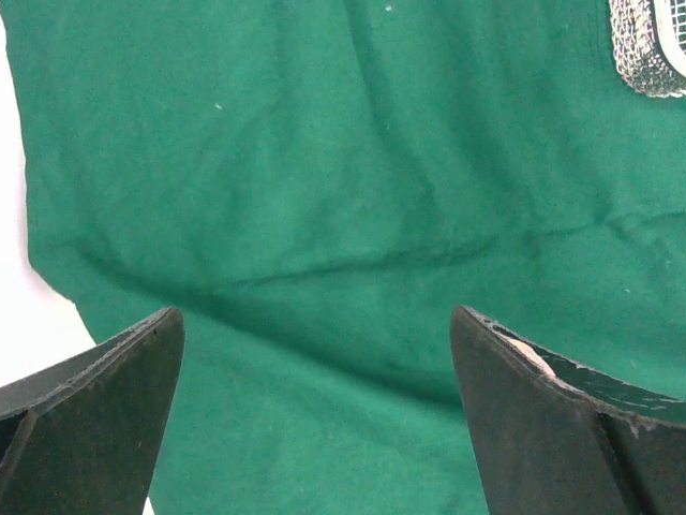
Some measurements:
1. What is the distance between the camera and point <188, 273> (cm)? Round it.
34 centimeters
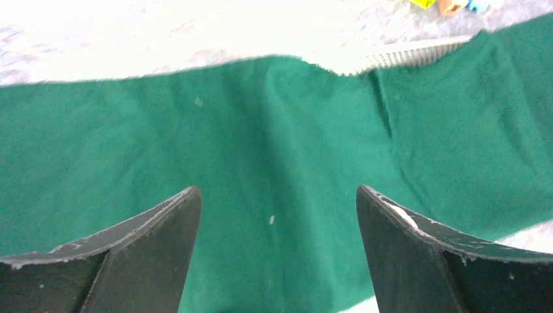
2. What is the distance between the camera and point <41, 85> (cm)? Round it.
30 centimeters
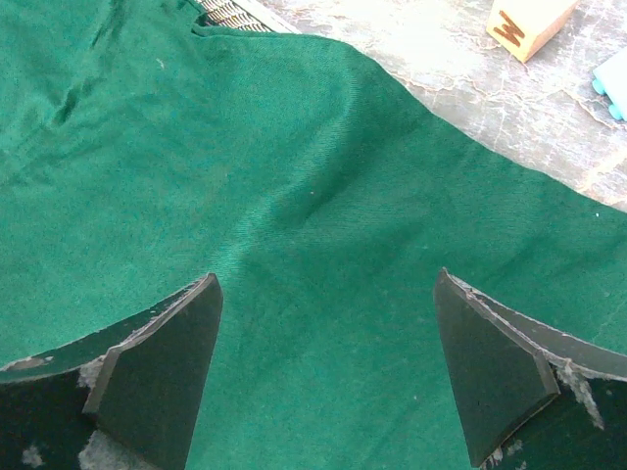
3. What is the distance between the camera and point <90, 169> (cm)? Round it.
26 centimeters
